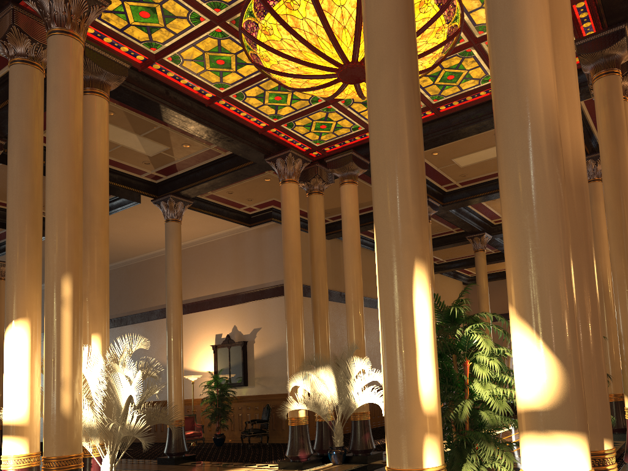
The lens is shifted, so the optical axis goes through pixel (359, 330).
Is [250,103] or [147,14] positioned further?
[250,103]

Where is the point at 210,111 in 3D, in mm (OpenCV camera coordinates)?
(-2481, -3665, 8915)

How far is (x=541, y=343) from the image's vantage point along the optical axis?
2.73 metres

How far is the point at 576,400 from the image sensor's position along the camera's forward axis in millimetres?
2703

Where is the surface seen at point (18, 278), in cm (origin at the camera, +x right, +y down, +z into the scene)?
(-372, -57, 585)

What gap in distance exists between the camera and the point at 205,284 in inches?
648

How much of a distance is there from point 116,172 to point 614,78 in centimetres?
934

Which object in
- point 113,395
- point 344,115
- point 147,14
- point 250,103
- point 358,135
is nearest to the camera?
point 113,395

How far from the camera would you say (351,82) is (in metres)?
7.32

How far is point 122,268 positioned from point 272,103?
12.2 m

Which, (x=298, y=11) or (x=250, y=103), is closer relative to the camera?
(x=298, y=11)

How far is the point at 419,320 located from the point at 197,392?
14.3 m

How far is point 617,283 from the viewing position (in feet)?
22.8

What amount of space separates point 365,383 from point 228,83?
541 cm

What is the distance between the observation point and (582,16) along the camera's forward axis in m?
7.21

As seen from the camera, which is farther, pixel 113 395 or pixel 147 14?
pixel 147 14

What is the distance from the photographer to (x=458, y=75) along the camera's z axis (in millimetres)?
8402

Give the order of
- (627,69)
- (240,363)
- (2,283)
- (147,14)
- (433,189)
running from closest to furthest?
(147,14)
(627,69)
(433,189)
(240,363)
(2,283)

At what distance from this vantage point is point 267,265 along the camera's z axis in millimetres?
15111

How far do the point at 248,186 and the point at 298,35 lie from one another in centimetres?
614

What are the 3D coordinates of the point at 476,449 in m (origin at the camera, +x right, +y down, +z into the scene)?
(0.85, 0.82, 3.68)

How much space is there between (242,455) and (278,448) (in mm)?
1267

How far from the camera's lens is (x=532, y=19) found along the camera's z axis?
114 inches
